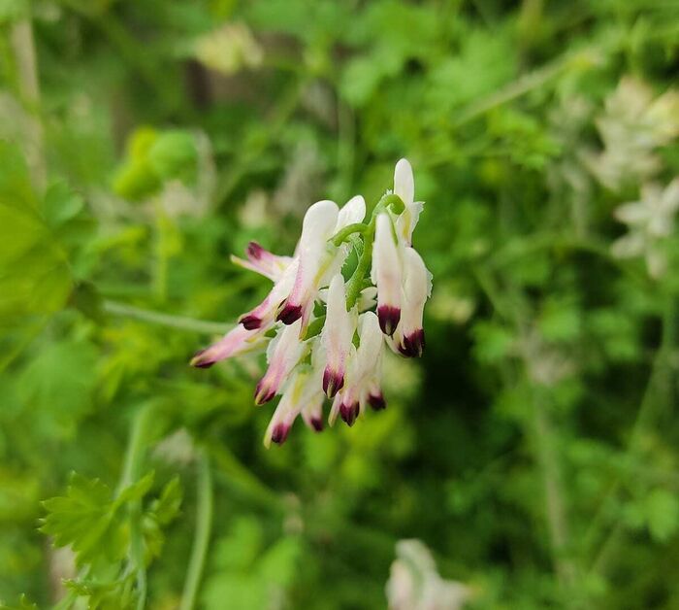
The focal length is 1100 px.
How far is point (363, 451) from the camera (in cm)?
17.8
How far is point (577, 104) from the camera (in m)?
0.165
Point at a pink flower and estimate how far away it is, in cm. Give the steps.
Pixel: (337, 336)
Opposite edges: (332, 397), (340, 274)
Size in pixels = √((340 - 332)² + (397 - 274)²) = 123 px
True size ≈ 1.2 cm
Distance from the camera = focal length × true size / size in pixels = 1100 × 1.2 / 123 = 10.7 cm
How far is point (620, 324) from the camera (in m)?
0.166
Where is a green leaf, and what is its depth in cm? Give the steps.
Pixel: (93, 519)
Opposite edges: (44, 532), (152, 482)
Size in pixels = √((152 - 44)² + (532 - 482)²) = 119 px
True size ≈ 1.3 cm
Distance from the camera = focal length × true size / size in pixels = 1100 × 1.3 / 119 = 12.0 cm
